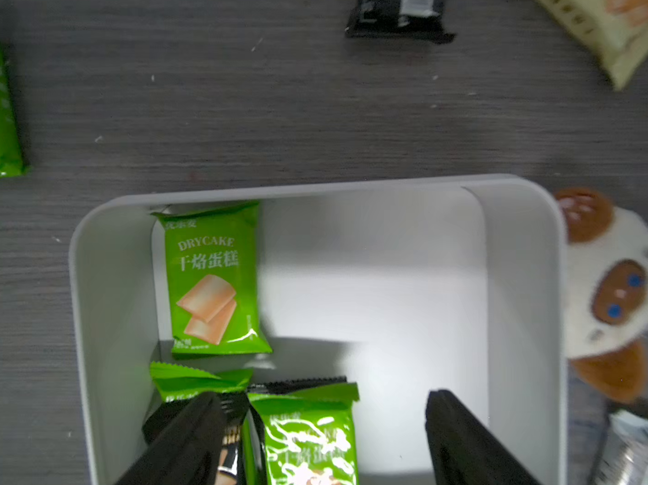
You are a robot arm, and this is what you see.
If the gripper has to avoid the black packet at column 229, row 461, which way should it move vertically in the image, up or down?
up
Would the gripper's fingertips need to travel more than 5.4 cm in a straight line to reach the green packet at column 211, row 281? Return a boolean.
true
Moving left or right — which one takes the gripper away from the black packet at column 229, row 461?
right
